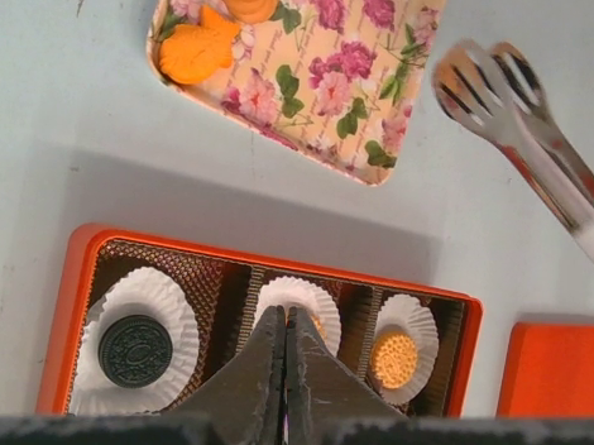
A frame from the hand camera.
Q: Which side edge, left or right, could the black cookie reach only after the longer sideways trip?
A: Right
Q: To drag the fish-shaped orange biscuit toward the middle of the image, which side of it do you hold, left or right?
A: Right
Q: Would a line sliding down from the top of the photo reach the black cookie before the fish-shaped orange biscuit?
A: No
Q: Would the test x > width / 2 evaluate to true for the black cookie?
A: No
